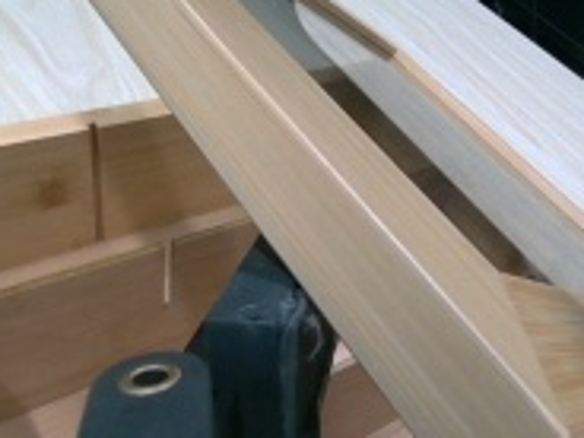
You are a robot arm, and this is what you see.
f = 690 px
- the point at (x=528, y=420) distance to camera: 64 millimeters
- depth of the point at (x=20, y=65): 439 millimeters
- nearer of the point at (x=84, y=360) and the point at (x=385, y=265): the point at (x=385, y=265)
- the point at (x=563, y=138) distance from viewpoint: 471 millimeters
- depth of the point at (x=506, y=77): 521 millimeters
- estimated depth of the point at (x=103, y=90): 432 millimeters
- the point at (x=103, y=90) distance from the point at (x=385, y=265): 385 millimeters
